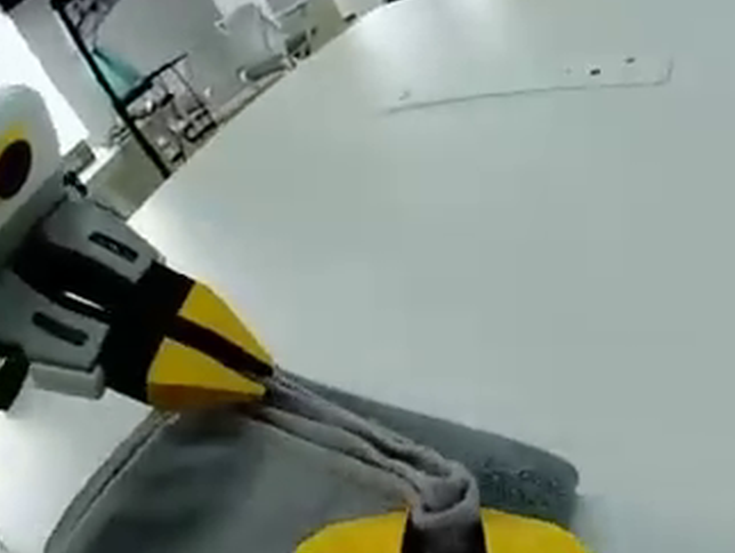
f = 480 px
how far behind the point at (528, 474), depth-wise, is the point at (302, 28)?

346.0cm

10cm: is the towel at pixel (202, 531) farther than that from the camera? Write 1 for yes and 0 for no.

1

Figure out whether the point at (487, 462) or the point at (393, 398) is nearer the camera.

the point at (487, 462)

What is the Euclidean distance between the point at (487, 462) and the towel at pixel (202, 531)?

11.8cm

The point at (683, 332) to the point at (69, 113), how far?

487.5cm

